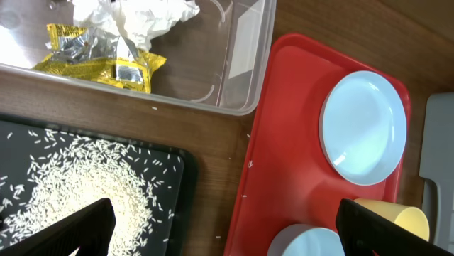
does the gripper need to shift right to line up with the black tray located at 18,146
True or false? false
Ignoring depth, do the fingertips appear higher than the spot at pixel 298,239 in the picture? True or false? True.
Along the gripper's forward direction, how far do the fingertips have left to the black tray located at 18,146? Roughly 13.2 cm.
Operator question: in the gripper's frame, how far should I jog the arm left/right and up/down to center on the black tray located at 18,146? 21.6 cm to the left, 4.8 cm down.
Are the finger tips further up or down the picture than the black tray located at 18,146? Down.
